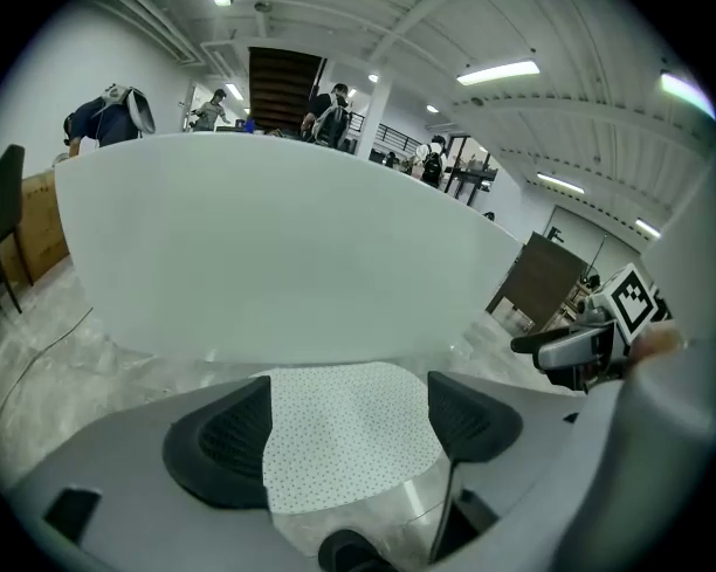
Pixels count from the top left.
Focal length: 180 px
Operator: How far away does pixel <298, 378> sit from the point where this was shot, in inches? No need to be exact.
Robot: 19in
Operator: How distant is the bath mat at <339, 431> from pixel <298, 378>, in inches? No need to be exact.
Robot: 8in
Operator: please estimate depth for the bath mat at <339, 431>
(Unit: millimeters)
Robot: 385mm
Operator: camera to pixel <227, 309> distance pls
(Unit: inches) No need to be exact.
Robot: 13in
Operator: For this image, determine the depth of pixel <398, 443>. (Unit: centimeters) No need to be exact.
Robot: 39cm
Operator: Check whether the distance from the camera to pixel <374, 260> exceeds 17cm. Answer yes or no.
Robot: yes
